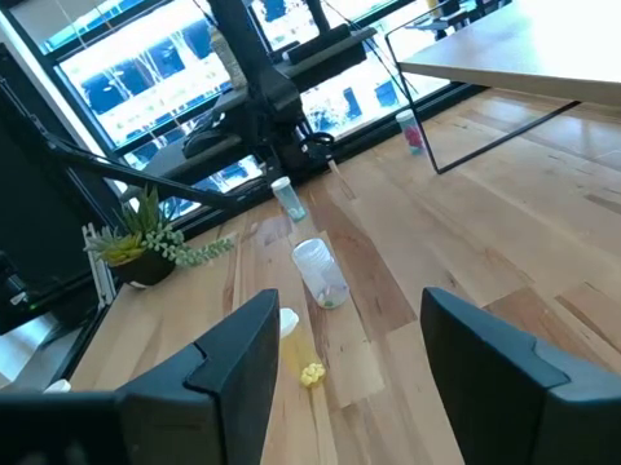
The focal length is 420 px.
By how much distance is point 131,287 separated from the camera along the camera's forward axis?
0.679 m

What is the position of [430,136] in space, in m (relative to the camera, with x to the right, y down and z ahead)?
(0.185, -0.148, 0.641)

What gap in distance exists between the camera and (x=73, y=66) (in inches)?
104.36

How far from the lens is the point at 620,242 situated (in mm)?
295

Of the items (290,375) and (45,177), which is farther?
(45,177)

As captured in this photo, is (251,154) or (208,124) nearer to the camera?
(251,154)

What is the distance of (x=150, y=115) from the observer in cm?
279.1

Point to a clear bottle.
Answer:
(320, 274)

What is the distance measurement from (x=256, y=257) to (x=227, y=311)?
0.105m

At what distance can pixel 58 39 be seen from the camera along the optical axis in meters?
2.642

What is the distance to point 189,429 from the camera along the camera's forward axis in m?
0.049

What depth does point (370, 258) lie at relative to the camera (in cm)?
42.9

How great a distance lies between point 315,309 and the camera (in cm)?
40.2

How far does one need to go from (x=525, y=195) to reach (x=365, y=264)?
0.551ft

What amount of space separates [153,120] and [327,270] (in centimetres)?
277.1

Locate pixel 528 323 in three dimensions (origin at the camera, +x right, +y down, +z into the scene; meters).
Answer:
(0.145, 0.061, 0.275)

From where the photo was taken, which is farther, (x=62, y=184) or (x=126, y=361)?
(x=62, y=184)

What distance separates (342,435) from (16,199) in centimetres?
192.7
